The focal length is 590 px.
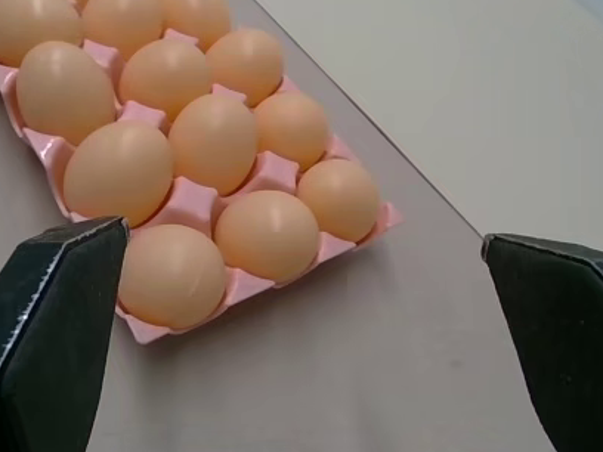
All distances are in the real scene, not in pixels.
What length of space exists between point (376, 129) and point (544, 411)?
11.24 inches

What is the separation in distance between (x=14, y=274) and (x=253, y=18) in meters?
0.36

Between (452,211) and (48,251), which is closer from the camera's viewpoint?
(48,251)

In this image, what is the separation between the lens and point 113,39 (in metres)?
0.28

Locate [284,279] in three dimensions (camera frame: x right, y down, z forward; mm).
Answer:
(-7, 21, 232)

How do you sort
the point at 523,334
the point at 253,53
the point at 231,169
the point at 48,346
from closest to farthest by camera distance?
the point at 48,346, the point at 523,334, the point at 231,169, the point at 253,53

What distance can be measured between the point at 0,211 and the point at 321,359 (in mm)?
149

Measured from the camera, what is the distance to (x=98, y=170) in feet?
0.72

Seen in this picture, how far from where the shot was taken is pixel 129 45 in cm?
28.3

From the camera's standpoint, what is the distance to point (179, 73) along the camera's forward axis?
264 mm

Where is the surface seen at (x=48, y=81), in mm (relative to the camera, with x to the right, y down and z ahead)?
(-105, -60, 235)

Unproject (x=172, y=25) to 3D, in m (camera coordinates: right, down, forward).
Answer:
(-0.069, -0.107, 0.304)

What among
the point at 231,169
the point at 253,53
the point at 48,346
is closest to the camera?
the point at 48,346

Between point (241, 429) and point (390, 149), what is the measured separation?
0.20 m

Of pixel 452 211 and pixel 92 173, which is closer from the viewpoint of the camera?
pixel 92 173

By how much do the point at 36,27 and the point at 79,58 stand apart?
34mm

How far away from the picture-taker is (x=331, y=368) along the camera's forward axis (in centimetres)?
24.0

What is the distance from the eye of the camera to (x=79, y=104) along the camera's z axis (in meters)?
0.24

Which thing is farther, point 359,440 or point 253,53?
point 253,53

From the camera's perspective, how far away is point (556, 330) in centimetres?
8.3

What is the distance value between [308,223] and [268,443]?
84 millimetres

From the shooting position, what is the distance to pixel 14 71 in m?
0.25

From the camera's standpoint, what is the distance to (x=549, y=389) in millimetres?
85
